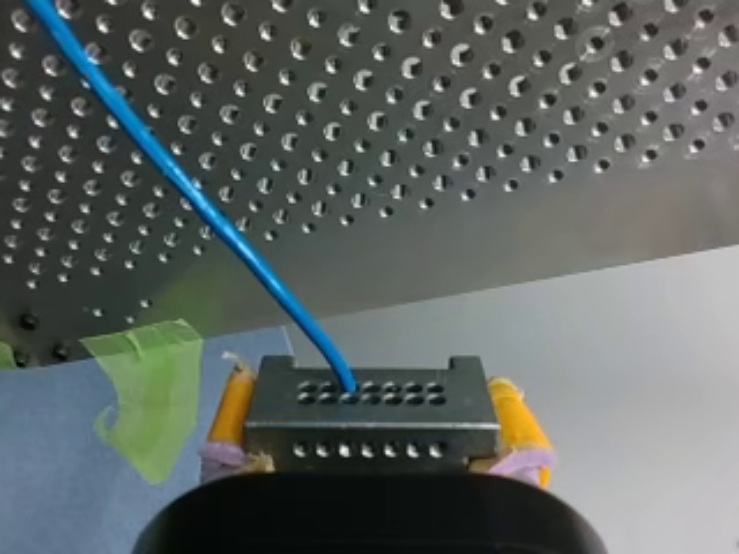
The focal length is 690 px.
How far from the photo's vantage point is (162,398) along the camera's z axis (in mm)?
421

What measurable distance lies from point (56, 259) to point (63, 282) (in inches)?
0.74

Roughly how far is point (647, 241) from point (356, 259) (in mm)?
146

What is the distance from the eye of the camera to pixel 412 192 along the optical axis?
330 mm

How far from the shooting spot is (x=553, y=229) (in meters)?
0.344

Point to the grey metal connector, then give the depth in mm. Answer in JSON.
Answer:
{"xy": [368, 421], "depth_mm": 110}

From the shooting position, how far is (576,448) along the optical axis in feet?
2.084

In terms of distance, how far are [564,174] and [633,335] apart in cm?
31.4

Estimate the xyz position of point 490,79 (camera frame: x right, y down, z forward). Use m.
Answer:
(0.049, -0.080, 0.287)

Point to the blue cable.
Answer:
(192,197)

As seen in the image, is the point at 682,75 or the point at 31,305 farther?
the point at 31,305

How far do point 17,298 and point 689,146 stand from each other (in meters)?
0.355

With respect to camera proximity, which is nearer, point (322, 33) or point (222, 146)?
point (322, 33)

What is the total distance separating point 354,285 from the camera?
1.236 feet

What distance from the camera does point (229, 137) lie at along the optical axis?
0.310 meters

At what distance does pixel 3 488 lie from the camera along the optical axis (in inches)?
23.53

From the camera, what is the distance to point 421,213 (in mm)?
339

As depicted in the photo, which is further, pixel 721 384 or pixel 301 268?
pixel 721 384

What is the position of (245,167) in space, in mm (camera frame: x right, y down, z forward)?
(-57, -51, 321)
